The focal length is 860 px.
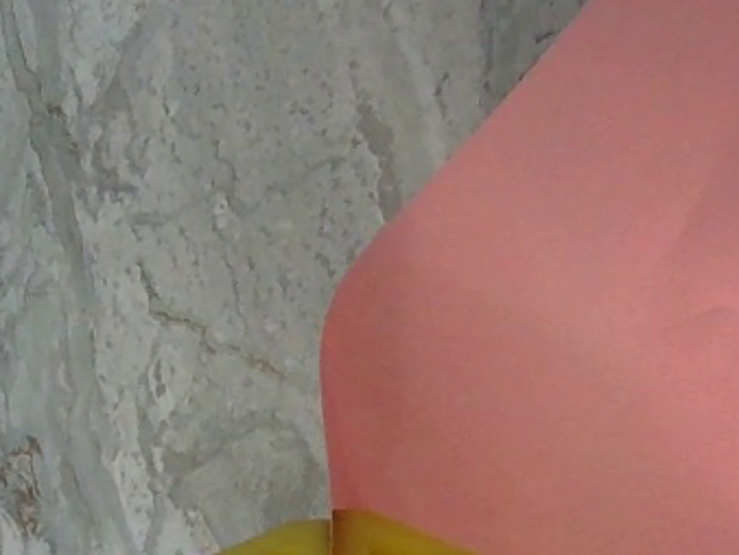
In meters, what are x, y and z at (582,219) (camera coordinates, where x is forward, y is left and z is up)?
(0.110, -0.027, 0.007)

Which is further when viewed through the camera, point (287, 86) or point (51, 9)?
point (51, 9)

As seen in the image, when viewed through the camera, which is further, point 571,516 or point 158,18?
point 158,18

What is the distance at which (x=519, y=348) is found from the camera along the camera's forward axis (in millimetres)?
114

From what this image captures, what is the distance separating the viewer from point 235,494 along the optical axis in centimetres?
15.4

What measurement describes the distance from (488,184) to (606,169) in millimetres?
18

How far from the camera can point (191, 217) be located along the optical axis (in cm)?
16.9

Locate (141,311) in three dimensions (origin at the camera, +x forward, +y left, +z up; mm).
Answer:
(174, 47, -7)

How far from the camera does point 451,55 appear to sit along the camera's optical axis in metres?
0.138

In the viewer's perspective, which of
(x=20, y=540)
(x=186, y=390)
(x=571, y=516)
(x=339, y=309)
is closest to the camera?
(x=571, y=516)

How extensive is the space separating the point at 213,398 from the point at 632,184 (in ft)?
0.290

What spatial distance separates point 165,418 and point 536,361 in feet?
0.275

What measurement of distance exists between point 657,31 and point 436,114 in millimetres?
40

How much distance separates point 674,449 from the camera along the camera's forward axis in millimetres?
102

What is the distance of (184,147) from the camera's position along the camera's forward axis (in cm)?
17.3

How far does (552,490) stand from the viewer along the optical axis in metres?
0.110

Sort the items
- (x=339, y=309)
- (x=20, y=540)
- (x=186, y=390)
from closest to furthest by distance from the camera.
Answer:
(x=339, y=309) < (x=186, y=390) < (x=20, y=540)

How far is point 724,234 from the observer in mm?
99

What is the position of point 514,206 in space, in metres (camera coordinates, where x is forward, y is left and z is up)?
(0.116, -0.020, 0.010)

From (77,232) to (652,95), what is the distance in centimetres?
13.2

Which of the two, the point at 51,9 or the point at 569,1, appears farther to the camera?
the point at 51,9

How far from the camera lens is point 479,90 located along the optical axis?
0.134 m

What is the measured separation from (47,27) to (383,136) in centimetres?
11.3
